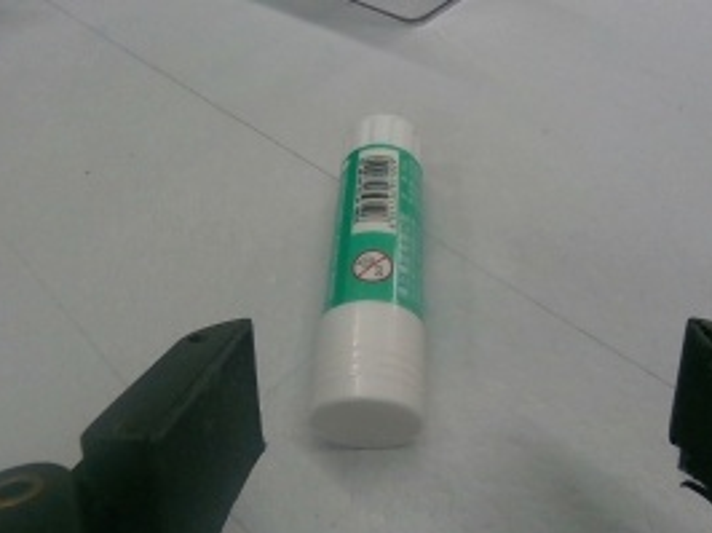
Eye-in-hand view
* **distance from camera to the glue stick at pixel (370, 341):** 13 centimeters
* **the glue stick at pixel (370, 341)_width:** 2 centimeters
